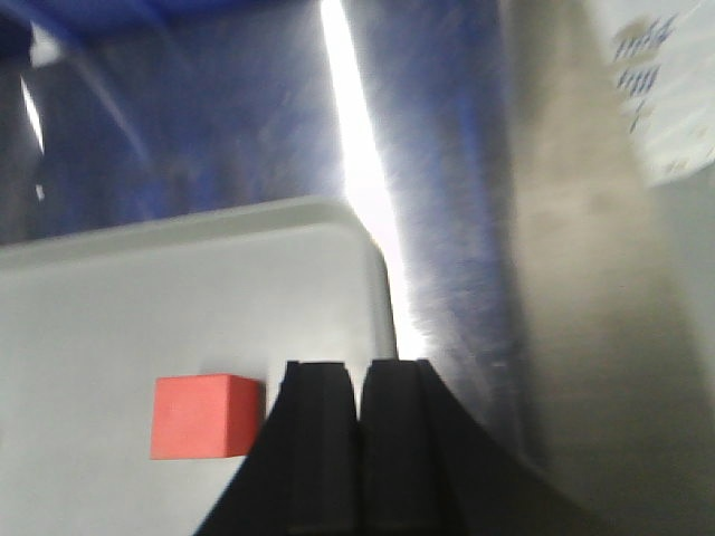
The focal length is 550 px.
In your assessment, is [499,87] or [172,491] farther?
[499,87]

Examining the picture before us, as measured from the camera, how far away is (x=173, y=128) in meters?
0.349

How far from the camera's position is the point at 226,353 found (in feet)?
0.962

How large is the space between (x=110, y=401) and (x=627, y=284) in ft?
0.880

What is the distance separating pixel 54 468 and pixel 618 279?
301 mm

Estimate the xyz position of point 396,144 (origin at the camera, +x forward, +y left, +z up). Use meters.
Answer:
(0.311, -0.022, 0.058)

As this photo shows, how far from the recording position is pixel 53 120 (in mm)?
375

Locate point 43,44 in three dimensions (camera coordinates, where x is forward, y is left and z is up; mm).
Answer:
(404, 225, 147)

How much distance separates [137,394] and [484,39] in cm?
27.5

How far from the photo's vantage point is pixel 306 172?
31.7 cm

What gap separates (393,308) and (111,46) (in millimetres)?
275

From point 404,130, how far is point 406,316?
107 mm

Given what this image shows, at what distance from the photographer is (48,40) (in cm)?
39.8

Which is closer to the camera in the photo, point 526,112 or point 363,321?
point 363,321

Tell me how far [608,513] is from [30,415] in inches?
11.57

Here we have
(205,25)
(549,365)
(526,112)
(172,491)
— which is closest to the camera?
(549,365)

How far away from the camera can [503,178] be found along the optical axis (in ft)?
0.953

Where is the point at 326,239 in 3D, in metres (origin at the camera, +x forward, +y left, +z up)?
(0.300, 0.016, 0.005)

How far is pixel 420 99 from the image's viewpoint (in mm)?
317

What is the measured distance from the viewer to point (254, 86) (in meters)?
0.347

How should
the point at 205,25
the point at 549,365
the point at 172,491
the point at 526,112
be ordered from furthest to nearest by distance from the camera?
the point at 205,25, the point at 526,112, the point at 172,491, the point at 549,365

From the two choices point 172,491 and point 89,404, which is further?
point 89,404

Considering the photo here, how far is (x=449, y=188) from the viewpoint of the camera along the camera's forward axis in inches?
11.62
